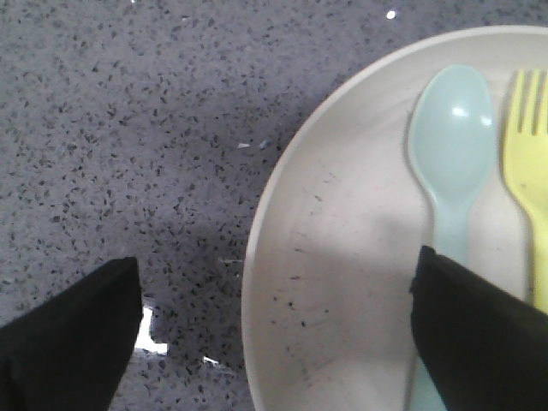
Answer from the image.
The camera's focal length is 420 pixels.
depth at the pale blue-green spoon at (449,145) - 0.165 meters.
the plate at (342,256) depth from viewpoint - 0.168 meters.
camera-to-yellow fork at (529,153) distance - 0.167 meters.
the spot at pixel (62,147) range from camera - 0.175 meters.
